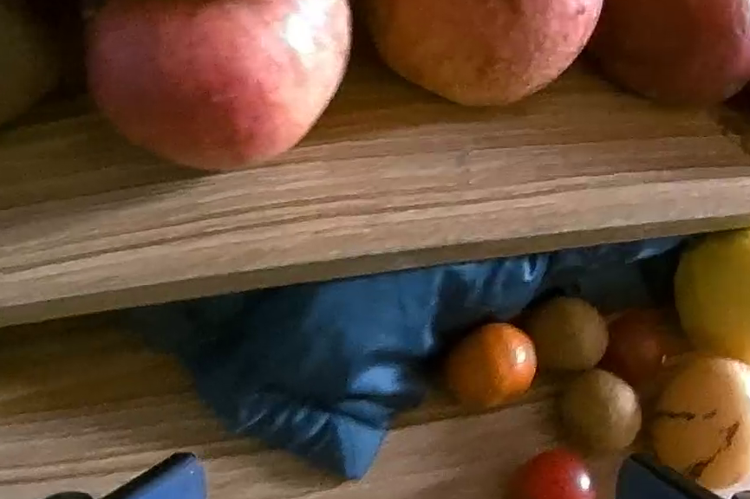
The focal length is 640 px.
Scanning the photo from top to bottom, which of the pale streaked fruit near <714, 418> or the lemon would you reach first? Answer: the lemon
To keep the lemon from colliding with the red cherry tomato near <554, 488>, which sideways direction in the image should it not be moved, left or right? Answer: left
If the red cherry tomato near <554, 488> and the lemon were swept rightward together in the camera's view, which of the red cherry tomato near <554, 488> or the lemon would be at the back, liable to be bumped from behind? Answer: the red cherry tomato
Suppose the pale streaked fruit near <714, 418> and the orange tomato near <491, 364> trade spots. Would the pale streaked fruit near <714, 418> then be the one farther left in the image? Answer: yes
